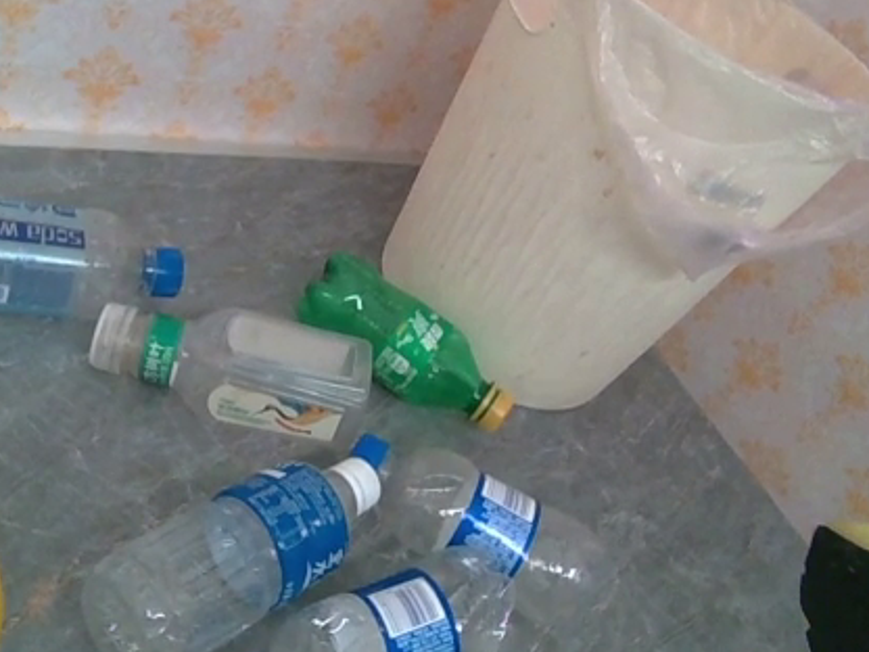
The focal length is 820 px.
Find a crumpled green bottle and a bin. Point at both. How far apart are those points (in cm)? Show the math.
Crumpled green bottle: pixel (406, 337), depth ~ 54.6 cm
Bin: pixel (542, 201), depth ~ 51.7 cm
Difference across the image ~ 12.2 cm
Depth difference = 54.6 - 51.7 = 2.9 cm
Total distance = sqrt(difference across the image**2 + depth difference**2) = sqrt(12.2**2 + 2.9**2) = 12.5 cm
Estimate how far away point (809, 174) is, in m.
0.469
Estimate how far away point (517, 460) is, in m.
0.583
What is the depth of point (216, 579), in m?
0.371
